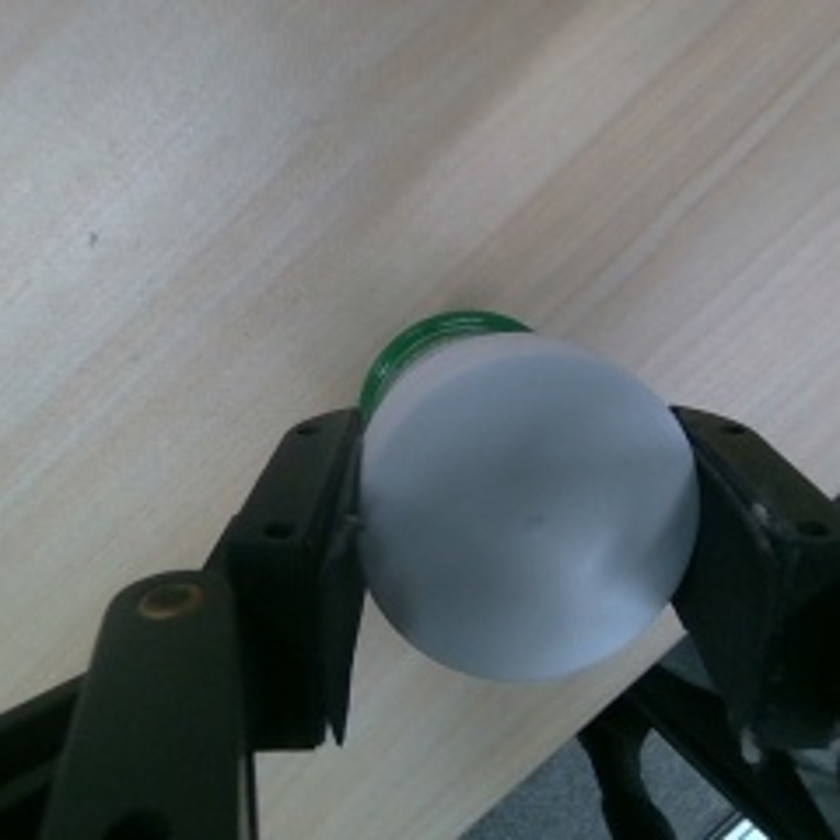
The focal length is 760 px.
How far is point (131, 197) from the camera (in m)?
0.147
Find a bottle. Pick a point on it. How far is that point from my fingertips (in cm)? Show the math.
Where the fingertips would meet: pixel (506, 470), depth: about 11.4 cm
Bottle: pixel (526, 474), depth: about 8.7 cm
Ahead = object depth - fingertip depth = 8.7 - 11.4 = -2.7 cm
Right of the fingertips: about 0.0 cm
Down from the fingertips: about -0.1 cm
Total distance = sqrt(ahead^2 + right^2 + down^2) = sqrt((-2.7)^2 + 0.0^2 + (-0.1)^2) = 2.7 cm
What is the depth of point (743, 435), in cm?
9.5
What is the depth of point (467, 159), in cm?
15.6
